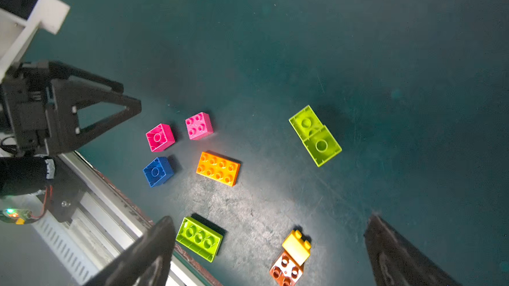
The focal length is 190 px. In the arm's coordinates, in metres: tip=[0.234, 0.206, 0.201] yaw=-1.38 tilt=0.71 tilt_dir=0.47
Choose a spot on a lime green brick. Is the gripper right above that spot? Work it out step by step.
Lime green brick: pixel (305, 121)
Going straight down, the gripper lands at: (299, 185)
Gap right in the image ≈ 0.013 m
Gap up in the image ≈ 0.077 m
Image right, in the arm's axes = (cos(yaw), sin(yaw)) = (cos(-1.38), sin(-1.38)) = (0.190, -0.982)
Image up, in the arm's axes = (-sin(yaw), cos(yaw)) = (0.982, 0.190)
Move = gap right × image right + gap up × image up = 0.013 × (0.190, -0.982) + 0.077 × (0.982, 0.190) = (0.078, 0.002) m
Target = tip + move = (0.234, 0.206) + (0.078, 0.002) = (0.312, 0.208) m
Length of the move = √(0.078² + 0.002²) = 0.078 m
Lined up (within 0.02 m)? 0.078 ≥ 0.02, so no
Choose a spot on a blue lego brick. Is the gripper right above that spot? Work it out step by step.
Blue lego brick: pixel (158, 172)
Going straight down, the gripper lands at: (299, 185)
Gap right in the image ≈ -0.220 m
Gap up in the image ≈ 0.014 m
Image right, in the arm's axes = (cos(yaw), sin(yaw)) = (cos(-1.38), sin(-1.38)) = (0.190, -0.982)
Image up, in the arm's axes = (-sin(yaw), cos(yaw)) = (0.982, 0.190)
Move = gap right × image right + gap up × image up = -0.220 × (0.190, -0.982) + 0.014 × (0.982, 0.190) = (-0.028, 0.219) m
Target = tip + move = (0.234, 0.206) + (-0.028, 0.219) = (0.206, 0.425) m
Length of the move = √((-0.028)² + 0.219²) = 0.221 m
Lined up (within 0.02 m)? 0.221 ≥ 0.02, so no
